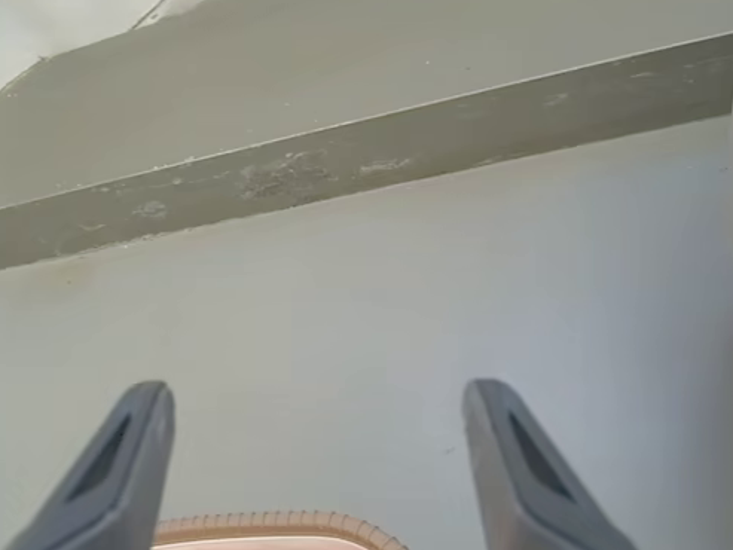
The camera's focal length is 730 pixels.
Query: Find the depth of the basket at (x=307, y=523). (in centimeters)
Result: 32.1
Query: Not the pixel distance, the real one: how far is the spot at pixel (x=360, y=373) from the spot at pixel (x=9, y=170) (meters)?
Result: 0.430
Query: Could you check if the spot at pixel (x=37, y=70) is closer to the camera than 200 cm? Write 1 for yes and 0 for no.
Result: 1
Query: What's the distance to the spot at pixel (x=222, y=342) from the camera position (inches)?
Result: 22.9
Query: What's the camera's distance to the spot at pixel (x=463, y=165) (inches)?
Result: 24.3
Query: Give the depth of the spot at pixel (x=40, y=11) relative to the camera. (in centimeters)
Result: 81.3
